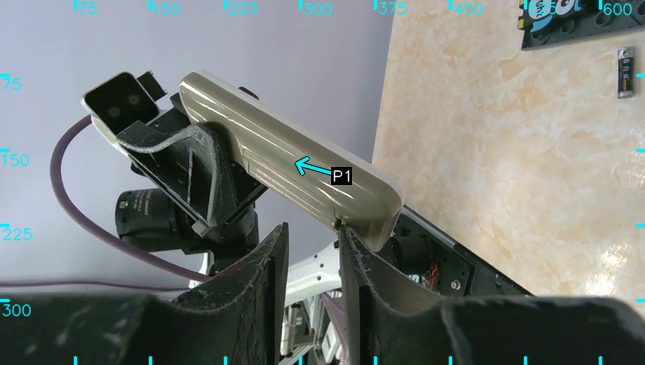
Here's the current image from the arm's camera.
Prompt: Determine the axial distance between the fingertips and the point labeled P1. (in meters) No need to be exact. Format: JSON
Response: {"value_m": 0.02}

